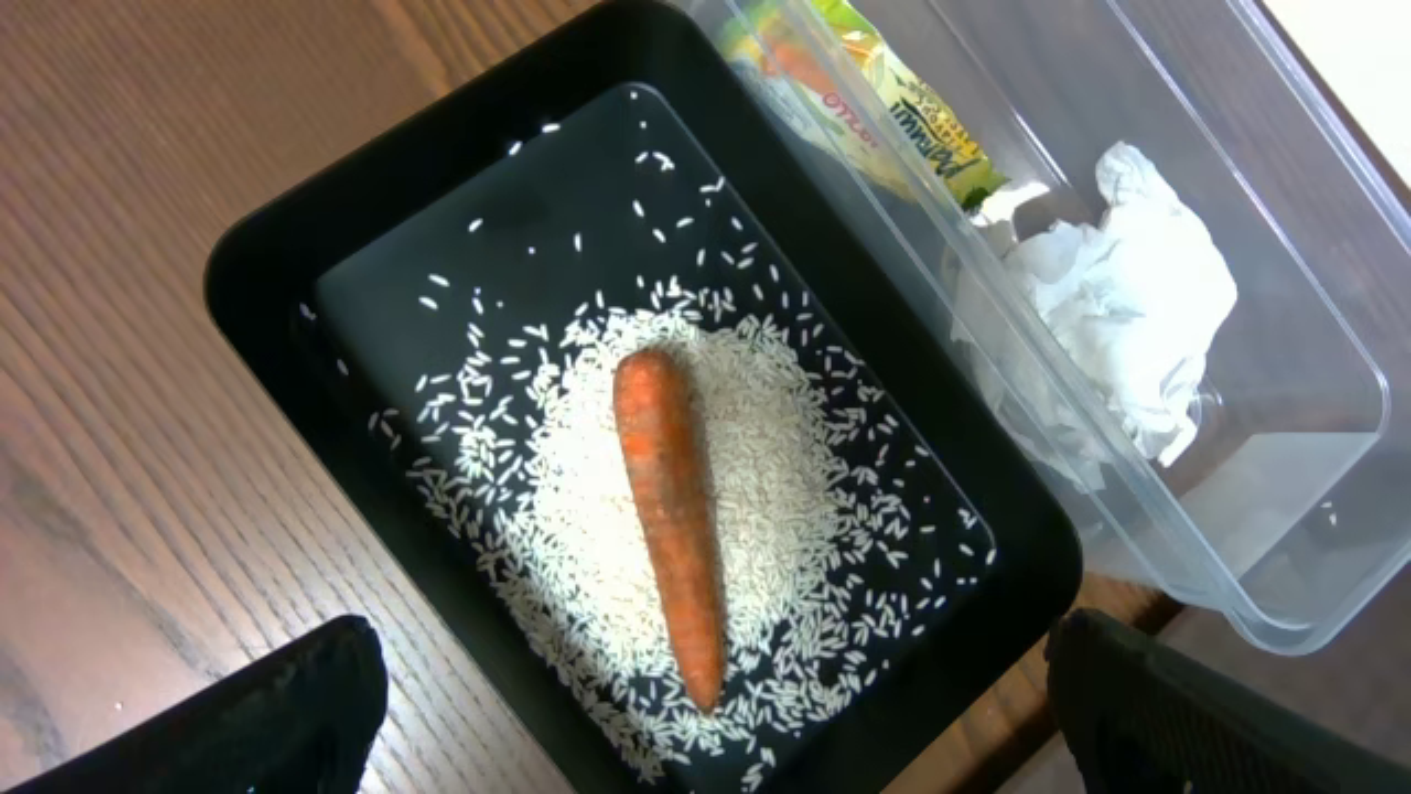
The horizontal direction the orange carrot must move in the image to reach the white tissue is right.
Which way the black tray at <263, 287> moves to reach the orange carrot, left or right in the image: right.
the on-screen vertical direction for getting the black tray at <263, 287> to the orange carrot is down
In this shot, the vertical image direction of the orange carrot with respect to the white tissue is down.
